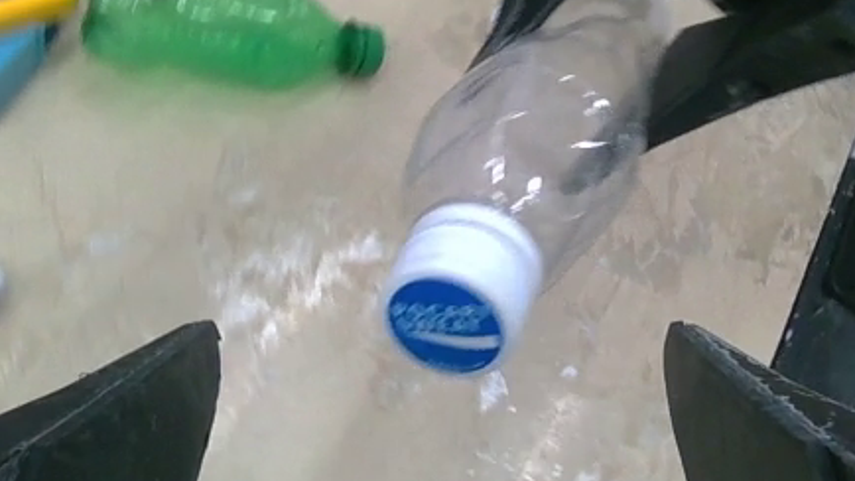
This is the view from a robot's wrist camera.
Given a maximum fingertip travel of 20 cm, is the green bottle within reach of the gripper?
Options: Yes | No
Answer: No
Which direction, right or left, gets the green cap at [361, 44] over to the green bottle?
Options: right | left
Answer: left
Will moving the gripper forward by 10 cm undershoot the green cap at [361, 44] at the fingertips?
Options: Yes | No
Answer: Yes
